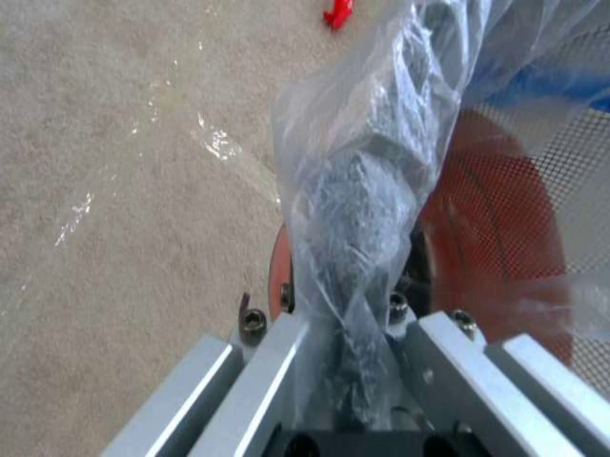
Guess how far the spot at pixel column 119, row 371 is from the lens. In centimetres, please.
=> Approx. 38.6 cm.
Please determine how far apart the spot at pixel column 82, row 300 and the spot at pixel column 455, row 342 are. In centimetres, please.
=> Approx. 44.5 cm.
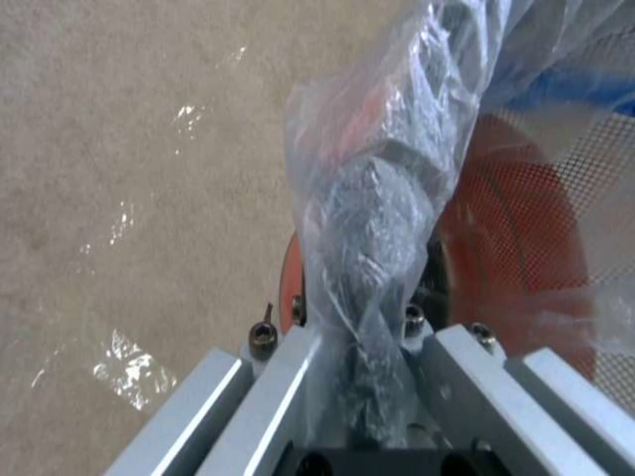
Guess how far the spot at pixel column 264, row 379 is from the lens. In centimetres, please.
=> Approx. 7.8 cm.
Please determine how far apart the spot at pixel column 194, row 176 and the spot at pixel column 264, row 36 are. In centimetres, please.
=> Approx. 27.0 cm.
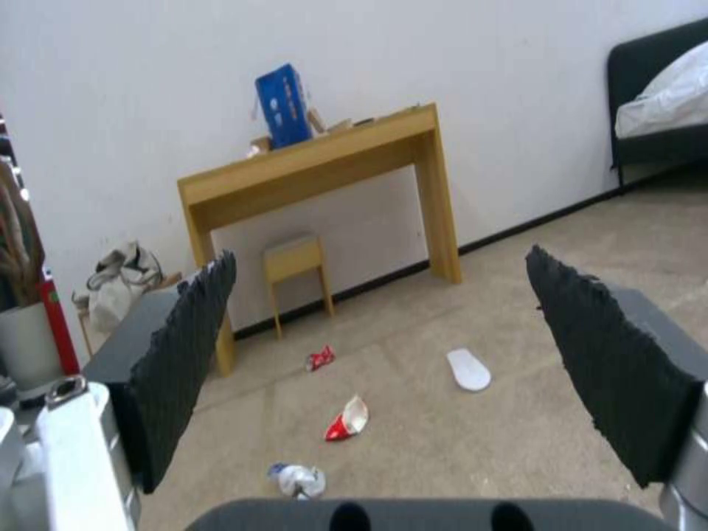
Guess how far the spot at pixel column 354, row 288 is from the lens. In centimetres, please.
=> Approx. 243.2 cm.
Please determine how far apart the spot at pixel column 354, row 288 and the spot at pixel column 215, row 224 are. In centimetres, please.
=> Approx. 92.8 cm.
